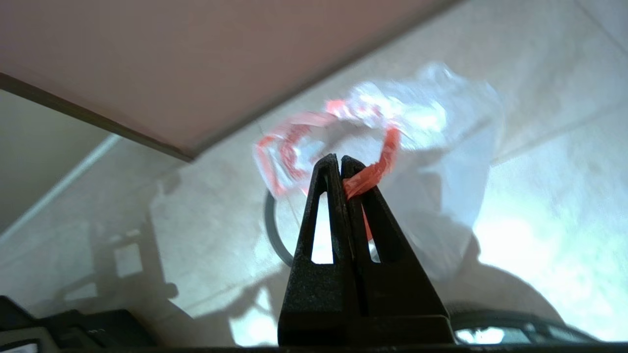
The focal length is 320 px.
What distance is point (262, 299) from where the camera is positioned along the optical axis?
58.0 cm

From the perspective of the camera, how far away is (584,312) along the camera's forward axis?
444mm

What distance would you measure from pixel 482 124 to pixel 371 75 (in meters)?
0.225

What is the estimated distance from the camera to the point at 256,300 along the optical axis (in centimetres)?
58.2

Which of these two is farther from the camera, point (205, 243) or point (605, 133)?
point (205, 243)

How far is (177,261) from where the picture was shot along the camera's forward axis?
65.4 centimetres

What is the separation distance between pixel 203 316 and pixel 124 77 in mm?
452

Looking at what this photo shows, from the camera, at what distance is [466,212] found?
522mm

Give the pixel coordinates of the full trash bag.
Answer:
[441,147]

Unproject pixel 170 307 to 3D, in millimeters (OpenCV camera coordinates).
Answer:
(-293, 267, 634)

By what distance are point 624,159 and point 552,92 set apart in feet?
0.475

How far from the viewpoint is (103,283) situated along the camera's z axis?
70.2 cm

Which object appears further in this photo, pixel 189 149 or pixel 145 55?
pixel 189 149

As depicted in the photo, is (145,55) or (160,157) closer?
(145,55)

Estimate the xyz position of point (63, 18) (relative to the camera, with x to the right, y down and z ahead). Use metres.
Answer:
(-0.301, -0.189, 0.370)

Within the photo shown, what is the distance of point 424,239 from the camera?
527 mm

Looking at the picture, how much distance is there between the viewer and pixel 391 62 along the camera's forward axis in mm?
615

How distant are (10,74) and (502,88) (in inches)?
29.23
